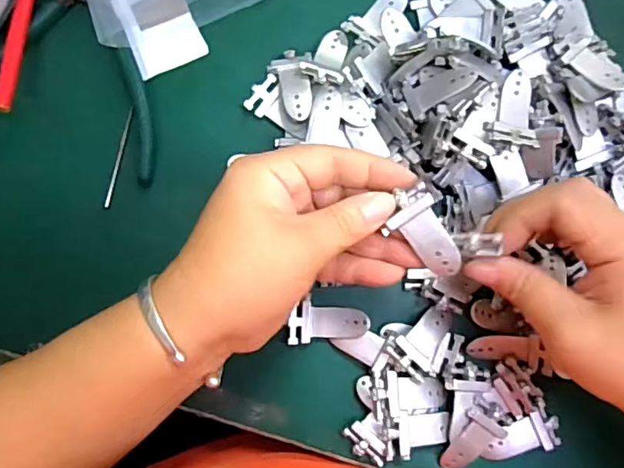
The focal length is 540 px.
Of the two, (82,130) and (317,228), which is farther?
(82,130)

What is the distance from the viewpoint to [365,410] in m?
0.306

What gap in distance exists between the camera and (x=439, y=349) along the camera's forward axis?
31.1 centimetres

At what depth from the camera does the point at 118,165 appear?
0.318 m

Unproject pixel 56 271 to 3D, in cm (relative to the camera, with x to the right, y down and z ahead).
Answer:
(-15.2, 2.2, 32.0)

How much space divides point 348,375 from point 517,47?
0.704 feet

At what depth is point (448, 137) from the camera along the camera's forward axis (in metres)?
0.291

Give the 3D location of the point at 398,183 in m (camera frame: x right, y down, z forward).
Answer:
(0.040, -0.024, 0.254)

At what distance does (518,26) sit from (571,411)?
224 mm

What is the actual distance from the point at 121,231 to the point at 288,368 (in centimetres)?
12.6

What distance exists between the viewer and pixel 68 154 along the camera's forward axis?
1.028 feet

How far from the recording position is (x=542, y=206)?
0.239 meters

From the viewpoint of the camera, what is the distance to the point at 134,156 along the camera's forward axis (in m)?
0.319

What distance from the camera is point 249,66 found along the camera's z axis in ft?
1.066

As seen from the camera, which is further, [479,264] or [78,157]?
[78,157]

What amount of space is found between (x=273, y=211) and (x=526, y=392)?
7.24 inches

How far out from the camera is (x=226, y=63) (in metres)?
0.326

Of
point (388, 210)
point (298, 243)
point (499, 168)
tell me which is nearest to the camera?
point (298, 243)

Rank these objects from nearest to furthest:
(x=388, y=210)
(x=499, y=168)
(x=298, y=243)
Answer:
(x=298, y=243)
(x=388, y=210)
(x=499, y=168)

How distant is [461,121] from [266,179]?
12.5cm

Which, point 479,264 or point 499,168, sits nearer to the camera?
point 479,264

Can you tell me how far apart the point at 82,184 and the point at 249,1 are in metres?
0.146

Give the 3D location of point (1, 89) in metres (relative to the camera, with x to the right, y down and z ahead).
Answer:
(-0.169, -0.079, 0.296)
